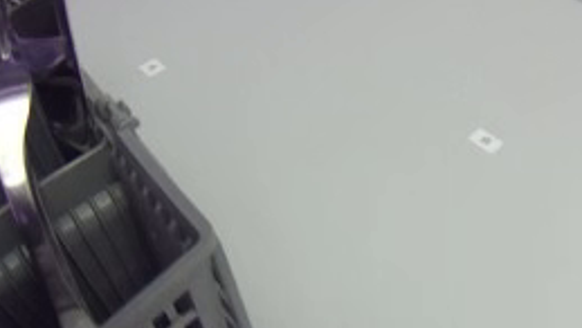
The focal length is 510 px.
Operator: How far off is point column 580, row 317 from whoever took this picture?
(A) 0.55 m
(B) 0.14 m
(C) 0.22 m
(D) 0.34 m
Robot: C
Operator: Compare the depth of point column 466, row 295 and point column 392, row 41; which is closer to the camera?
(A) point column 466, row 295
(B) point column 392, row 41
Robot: A
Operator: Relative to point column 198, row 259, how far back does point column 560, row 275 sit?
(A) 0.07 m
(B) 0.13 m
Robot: B
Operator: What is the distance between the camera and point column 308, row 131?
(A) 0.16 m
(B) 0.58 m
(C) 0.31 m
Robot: C
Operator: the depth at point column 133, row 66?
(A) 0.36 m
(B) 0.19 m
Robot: A
